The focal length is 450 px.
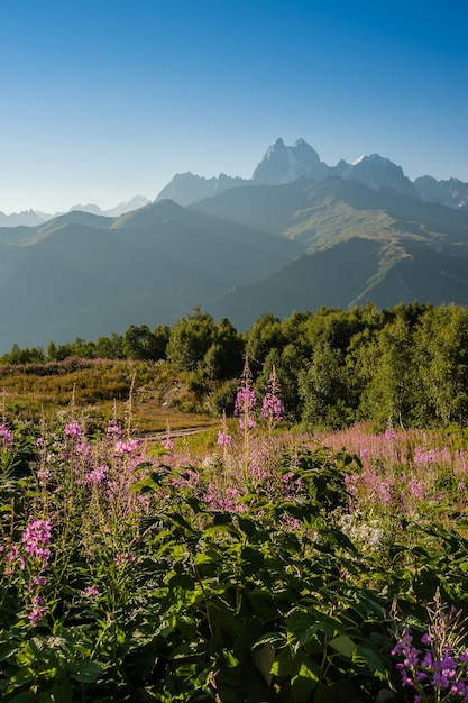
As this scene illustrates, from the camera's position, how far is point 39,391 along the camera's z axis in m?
34.7

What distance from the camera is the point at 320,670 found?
2186mm

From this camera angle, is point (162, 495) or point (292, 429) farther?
point (292, 429)

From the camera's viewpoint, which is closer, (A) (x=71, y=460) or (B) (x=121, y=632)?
(B) (x=121, y=632)

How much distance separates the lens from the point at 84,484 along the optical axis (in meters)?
4.45

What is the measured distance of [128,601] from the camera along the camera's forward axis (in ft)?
9.39

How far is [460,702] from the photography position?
190 centimetres

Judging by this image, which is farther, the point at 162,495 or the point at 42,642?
the point at 162,495

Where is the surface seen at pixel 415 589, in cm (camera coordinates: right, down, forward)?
(109, 142, 270)

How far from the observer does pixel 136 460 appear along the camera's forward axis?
3945mm

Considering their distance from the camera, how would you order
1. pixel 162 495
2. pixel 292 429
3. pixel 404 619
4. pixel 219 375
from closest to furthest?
pixel 404 619, pixel 162 495, pixel 292 429, pixel 219 375

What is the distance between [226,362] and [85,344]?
24.2 metres

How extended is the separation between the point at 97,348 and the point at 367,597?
56.9m

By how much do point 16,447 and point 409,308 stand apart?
40719 mm

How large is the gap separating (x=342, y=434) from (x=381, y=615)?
17219mm

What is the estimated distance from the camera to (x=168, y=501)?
3.00m

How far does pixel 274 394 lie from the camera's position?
16.6 ft

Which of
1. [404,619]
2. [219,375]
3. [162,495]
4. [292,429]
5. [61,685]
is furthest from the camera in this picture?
[219,375]

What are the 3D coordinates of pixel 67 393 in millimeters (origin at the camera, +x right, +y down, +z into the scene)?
(-12495, 3166, 33844)

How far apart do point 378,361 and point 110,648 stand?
88.3 feet

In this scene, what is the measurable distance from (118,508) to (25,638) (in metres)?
0.97

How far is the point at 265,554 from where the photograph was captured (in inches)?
110

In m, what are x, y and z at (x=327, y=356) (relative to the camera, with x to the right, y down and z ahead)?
(5.89, 0.32, 28.47)
